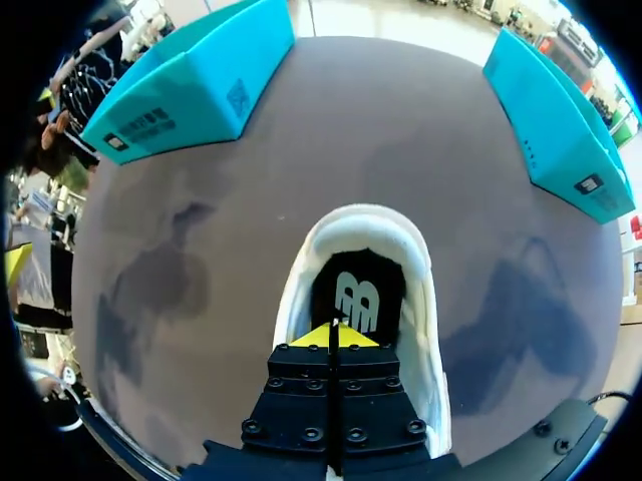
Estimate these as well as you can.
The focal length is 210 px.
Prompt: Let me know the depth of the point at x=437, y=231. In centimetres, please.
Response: 19.0

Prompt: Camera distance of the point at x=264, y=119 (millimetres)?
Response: 229

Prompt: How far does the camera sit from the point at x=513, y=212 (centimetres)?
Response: 18.9

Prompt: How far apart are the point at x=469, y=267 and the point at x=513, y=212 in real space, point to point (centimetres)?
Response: 10.4

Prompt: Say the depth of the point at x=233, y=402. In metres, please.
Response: 0.163

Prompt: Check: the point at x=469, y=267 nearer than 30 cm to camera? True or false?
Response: True.

